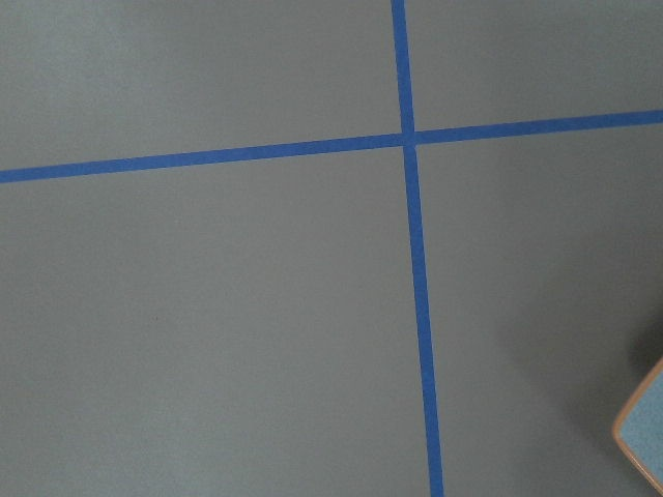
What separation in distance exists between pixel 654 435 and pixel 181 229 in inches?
13.99

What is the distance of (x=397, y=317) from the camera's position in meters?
0.369

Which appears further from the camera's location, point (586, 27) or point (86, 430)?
point (86, 430)

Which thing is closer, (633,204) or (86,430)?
(633,204)

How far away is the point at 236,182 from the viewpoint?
0.376 m

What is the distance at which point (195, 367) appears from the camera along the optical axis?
378mm

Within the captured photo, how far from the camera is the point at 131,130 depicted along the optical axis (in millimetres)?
381

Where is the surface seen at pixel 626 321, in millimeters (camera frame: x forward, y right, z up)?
(358, 220, -53)

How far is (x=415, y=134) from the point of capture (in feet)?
1.207

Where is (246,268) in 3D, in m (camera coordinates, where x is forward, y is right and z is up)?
(0.376, -0.067, -0.014)

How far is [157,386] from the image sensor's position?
1.248ft

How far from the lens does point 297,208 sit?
373mm

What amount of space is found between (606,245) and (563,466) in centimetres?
17.0

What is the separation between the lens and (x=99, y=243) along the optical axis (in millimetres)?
382

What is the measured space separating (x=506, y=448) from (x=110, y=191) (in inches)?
14.43

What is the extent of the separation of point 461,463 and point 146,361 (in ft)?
0.843

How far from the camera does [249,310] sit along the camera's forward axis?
37.6cm

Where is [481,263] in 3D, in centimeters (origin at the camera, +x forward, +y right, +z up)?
(36.5, 11.4, -1.0)

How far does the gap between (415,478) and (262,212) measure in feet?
0.776

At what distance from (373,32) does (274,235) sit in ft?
0.571
